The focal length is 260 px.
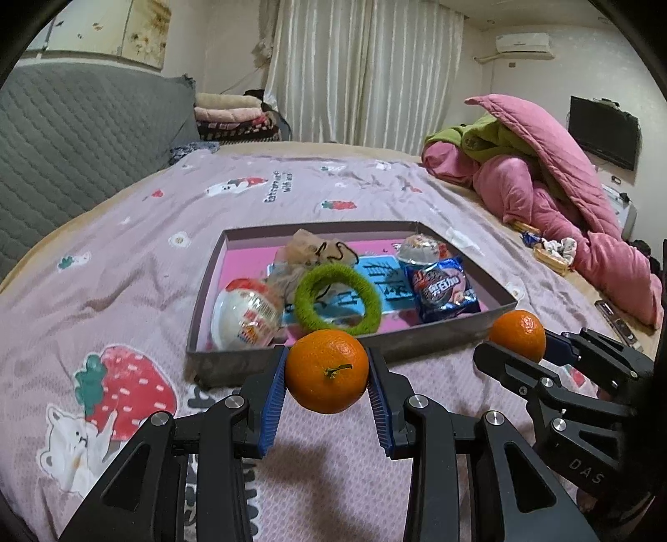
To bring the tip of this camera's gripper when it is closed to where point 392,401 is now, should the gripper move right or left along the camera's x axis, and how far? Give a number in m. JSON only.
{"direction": "right", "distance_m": 0.022}

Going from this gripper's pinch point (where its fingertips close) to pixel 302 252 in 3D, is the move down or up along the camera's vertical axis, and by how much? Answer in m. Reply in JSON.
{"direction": "up", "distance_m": 0.068}

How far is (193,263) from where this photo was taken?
30.1 cm

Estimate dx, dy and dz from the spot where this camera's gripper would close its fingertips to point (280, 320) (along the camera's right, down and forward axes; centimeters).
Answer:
(-3.7, -0.9, 6.2)

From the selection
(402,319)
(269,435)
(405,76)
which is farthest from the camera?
(405,76)

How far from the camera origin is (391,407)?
0.077 m

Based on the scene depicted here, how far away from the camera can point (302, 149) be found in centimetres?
113.8

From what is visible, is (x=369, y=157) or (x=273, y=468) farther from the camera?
(x=369, y=157)

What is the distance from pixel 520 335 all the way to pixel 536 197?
666 mm

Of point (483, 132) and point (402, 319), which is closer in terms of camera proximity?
point (402, 319)

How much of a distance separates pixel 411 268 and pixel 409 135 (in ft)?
9.683

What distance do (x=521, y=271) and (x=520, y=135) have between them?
20.08 inches

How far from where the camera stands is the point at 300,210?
478mm

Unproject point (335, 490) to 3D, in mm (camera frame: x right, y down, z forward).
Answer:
(3, 121, 117)

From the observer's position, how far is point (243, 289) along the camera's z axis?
179 mm

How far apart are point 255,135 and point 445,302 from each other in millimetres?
1923

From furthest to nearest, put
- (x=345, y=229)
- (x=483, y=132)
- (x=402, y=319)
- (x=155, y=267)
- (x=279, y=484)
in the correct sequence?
(x=483, y=132) → (x=345, y=229) → (x=155, y=267) → (x=402, y=319) → (x=279, y=484)

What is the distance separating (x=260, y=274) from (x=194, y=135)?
1705 millimetres

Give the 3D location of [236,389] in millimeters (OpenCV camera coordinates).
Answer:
(-66, 74, 164)

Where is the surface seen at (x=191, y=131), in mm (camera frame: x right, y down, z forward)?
(-908, -1013, 1293)

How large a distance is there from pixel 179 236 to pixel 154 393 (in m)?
0.268

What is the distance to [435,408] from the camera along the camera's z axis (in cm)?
7.3

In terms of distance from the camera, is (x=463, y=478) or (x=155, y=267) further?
(x=155, y=267)

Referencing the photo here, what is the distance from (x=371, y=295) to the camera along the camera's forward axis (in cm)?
21.3

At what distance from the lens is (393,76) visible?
2042 millimetres

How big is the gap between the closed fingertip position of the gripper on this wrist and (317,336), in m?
0.025

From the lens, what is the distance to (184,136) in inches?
46.79
